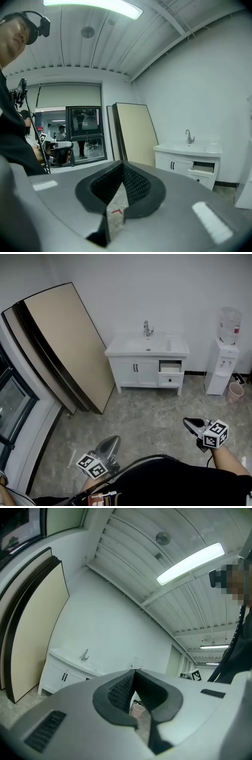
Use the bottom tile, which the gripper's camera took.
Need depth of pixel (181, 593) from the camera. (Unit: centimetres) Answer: Around 138.5 centimetres
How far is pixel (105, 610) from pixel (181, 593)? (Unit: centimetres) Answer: Around 195.9 centimetres
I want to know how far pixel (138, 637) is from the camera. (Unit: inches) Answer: Around 85.8 inches
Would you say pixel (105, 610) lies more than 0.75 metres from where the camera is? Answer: Yes
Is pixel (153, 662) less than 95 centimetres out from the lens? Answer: No
